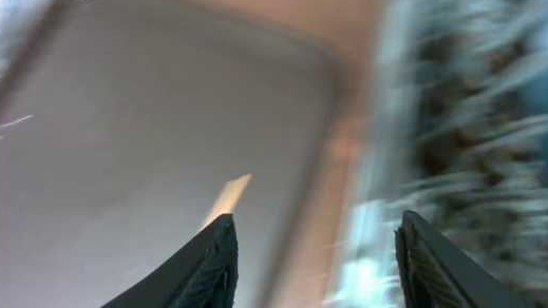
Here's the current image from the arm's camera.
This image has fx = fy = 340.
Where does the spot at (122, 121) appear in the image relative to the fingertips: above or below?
above
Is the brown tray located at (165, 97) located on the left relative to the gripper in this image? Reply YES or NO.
YES
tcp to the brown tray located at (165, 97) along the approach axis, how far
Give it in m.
0.228 m
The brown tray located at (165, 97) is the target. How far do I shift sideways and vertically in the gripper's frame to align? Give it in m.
0.140 m to the left, then 0.047 m down
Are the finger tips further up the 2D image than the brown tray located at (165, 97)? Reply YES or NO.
NO
